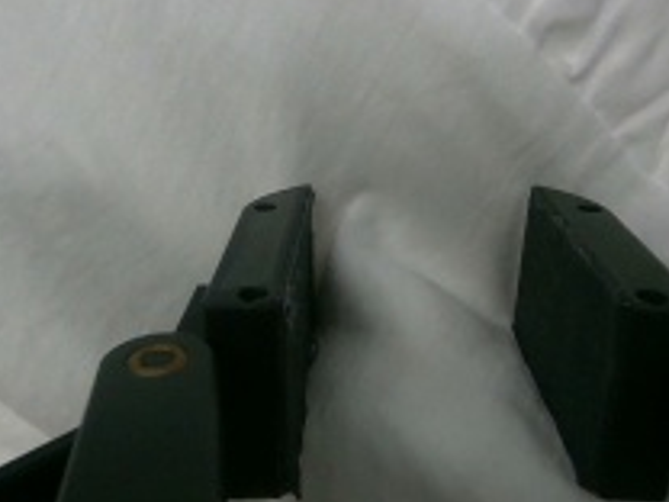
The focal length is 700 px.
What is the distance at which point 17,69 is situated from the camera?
0.531 ft

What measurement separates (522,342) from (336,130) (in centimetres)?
5.8

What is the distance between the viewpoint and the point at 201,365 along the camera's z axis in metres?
0.071

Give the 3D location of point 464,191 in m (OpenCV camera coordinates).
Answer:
(0.026, -0.012, 0.138)

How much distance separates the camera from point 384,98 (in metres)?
0.149

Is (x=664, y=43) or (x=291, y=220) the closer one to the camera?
(x=291, y=220)

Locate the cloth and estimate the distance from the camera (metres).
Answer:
[69,75], 0.160 metres

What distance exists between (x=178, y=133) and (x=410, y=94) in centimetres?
5.2

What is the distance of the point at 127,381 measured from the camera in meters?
0.070

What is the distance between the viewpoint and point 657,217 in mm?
131

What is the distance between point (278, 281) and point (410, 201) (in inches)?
2.58

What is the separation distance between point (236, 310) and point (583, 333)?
41mm

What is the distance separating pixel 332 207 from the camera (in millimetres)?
144

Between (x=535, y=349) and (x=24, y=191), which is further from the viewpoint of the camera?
(x=24, y=191)

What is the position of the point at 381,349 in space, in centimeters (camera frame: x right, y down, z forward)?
(0.9, 1.8, 13.0)

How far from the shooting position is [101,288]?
0.503 feet

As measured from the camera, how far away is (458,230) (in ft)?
0.460

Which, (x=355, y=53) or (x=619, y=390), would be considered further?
(x=355, y=53)
